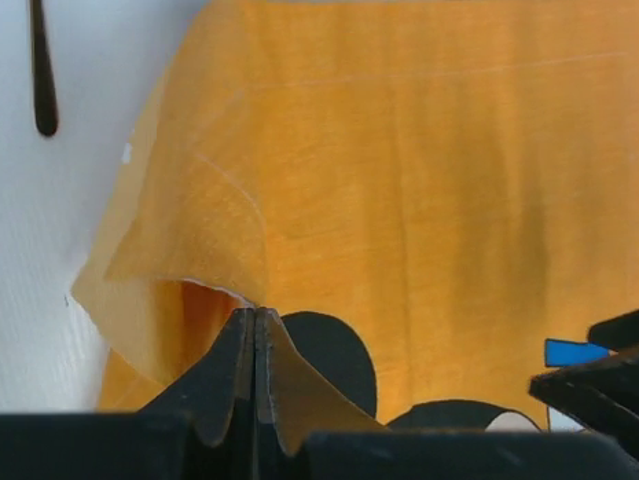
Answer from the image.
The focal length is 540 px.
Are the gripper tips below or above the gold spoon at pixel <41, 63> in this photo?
below
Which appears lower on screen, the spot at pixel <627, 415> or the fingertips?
the spot at pixel <627, 415>
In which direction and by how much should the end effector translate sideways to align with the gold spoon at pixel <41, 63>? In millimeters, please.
left by 110 mm
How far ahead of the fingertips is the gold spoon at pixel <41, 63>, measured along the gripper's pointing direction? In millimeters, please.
about 168 mm
